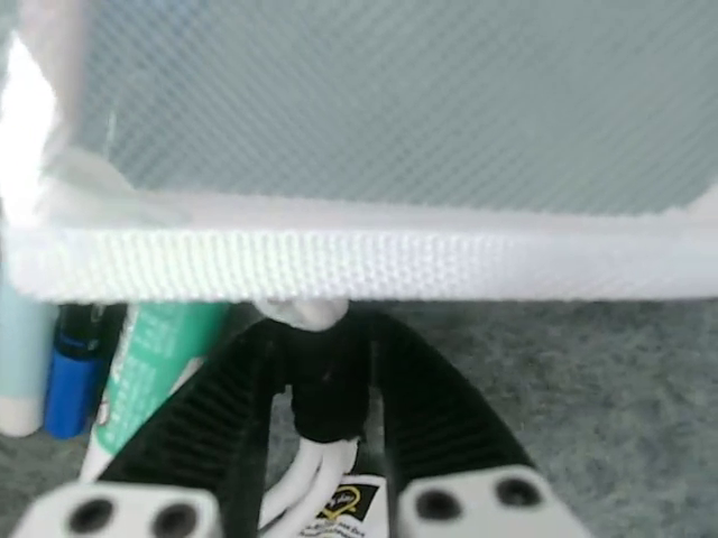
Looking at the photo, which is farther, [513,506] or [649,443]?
[649,443]

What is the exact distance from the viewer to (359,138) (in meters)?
0.100

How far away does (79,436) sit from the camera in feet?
0.431

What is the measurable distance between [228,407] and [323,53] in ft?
0.223

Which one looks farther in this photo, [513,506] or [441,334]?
[441,334]

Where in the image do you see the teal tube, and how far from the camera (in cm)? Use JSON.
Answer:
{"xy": [157, 349], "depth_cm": 10.8}

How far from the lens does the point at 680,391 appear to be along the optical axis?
0.122 meters

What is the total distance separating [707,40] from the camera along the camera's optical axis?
0.091m

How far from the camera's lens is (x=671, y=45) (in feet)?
0.301

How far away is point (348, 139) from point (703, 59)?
0.219 feet

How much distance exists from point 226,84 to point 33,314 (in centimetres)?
5.9

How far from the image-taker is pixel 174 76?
97 mm

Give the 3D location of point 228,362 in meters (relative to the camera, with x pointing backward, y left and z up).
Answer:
(-0.105, 0.026, -0.020)

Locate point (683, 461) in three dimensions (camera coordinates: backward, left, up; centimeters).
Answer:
(-12.8, -8.3, -5.0)

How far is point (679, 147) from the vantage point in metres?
0.099

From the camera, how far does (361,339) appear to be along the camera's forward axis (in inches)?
4.60

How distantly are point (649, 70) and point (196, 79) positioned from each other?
84 mm

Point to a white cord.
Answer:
[300, 485]
